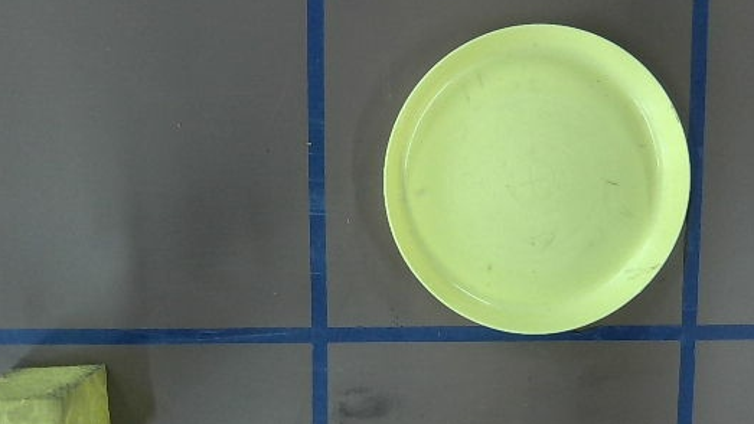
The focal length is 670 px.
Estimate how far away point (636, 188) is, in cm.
41.8
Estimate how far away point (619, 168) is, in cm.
41.6
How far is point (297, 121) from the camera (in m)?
0.410
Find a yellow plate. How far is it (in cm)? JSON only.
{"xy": [538, 173], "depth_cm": 41.5}
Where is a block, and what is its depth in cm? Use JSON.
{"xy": [52, 416], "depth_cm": 36.3}
